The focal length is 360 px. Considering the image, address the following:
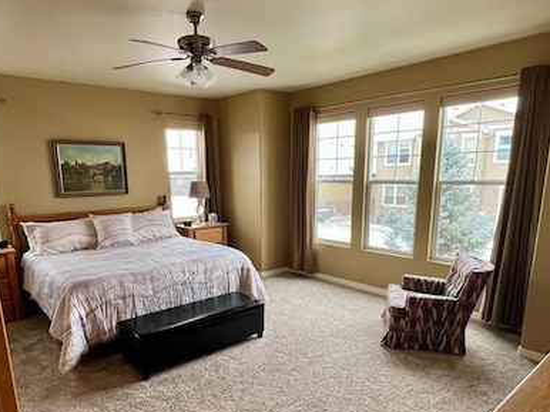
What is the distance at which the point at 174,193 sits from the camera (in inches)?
211

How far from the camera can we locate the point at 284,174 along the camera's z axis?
543cm

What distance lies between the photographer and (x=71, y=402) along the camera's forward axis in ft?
7.40

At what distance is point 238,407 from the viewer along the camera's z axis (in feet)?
7.40

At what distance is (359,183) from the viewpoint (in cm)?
472

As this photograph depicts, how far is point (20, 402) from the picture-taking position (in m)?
2.25

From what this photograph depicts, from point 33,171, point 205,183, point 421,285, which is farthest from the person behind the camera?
point 205,183

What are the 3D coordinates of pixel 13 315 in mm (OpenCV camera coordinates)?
(-2792, 1179, 3589)

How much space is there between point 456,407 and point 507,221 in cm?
184

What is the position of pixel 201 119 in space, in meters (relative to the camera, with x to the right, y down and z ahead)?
(-1.12, -1.26, 5.47)

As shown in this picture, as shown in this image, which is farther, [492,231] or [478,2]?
[492,231]

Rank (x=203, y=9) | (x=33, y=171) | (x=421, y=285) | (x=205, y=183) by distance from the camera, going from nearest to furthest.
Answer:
(x=203, y=9), (x=421, y=285), (x=33, y=171), (x=205, y=183)

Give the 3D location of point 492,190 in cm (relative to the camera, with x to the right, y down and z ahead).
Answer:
(210, -12, 370)

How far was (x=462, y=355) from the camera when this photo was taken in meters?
3.00

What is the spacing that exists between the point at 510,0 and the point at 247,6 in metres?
1.77

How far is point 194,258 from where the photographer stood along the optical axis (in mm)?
3394

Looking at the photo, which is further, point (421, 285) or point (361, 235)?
point (361, 235)

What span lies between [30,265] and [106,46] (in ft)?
7.40

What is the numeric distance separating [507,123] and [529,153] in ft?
1.38

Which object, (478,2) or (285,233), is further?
(285,233)

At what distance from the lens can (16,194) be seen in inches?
158

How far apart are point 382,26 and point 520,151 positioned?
5.37 ft

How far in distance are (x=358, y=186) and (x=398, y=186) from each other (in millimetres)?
512
